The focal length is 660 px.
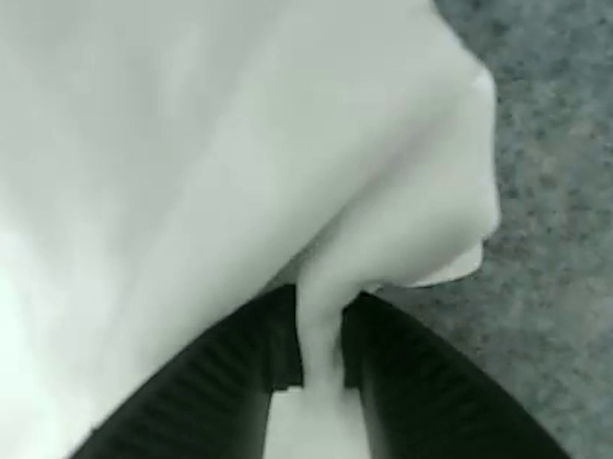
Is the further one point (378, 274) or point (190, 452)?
point (378, 274)

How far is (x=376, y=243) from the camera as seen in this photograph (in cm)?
15.7

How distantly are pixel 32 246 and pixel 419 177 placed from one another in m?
0.10

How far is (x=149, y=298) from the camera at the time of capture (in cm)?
17.0

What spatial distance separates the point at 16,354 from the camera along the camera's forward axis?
183 mm

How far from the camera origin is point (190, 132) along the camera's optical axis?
0.510 ft

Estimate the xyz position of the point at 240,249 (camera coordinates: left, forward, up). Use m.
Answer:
(0.016, 0.162, -0.005)

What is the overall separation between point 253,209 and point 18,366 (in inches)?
3.15

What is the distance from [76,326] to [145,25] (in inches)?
3.14

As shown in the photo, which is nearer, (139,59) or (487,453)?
(487,453)

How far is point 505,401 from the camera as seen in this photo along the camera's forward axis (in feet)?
0.38

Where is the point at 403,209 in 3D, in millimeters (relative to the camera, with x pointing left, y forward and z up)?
(-23, 154, 5)

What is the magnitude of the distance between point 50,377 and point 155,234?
0.05 meters

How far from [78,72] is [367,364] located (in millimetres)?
91

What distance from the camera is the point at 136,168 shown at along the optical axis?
160 mm

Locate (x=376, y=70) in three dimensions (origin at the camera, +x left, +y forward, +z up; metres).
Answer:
(-0.015, 0.144, 0.035)

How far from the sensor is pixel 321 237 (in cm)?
16.2

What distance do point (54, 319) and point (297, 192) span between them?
7.4 centimetres

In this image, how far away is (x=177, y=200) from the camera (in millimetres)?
161

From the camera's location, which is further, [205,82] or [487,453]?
[205,82]

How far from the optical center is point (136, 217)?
0.17m
